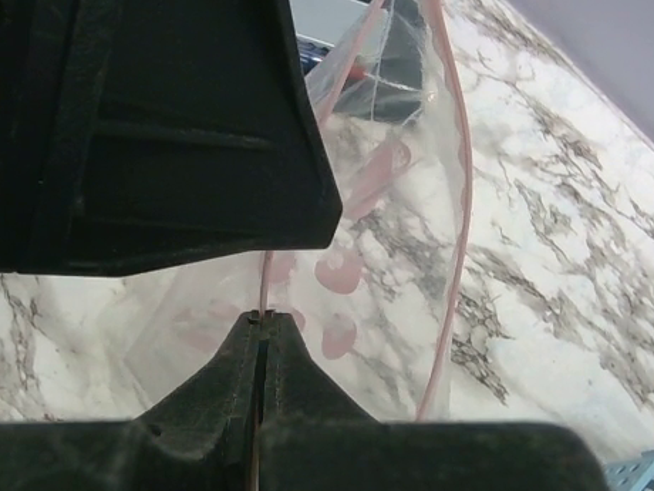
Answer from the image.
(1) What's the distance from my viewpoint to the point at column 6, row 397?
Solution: 0.391m
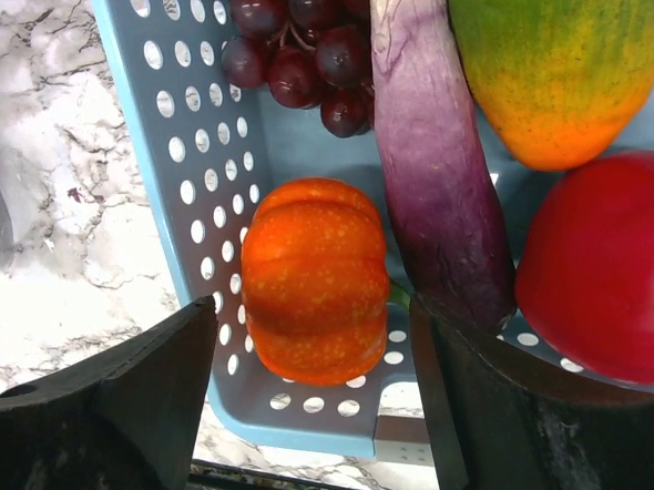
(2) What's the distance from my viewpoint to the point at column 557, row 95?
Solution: 0.122m
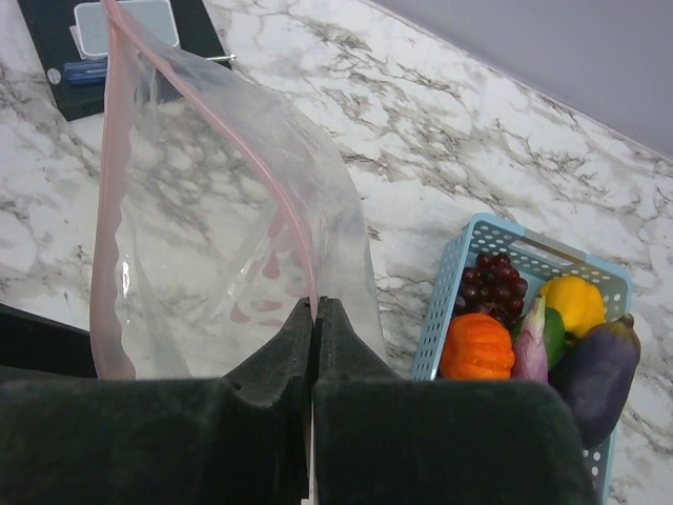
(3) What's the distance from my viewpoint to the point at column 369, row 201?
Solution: 0.525m
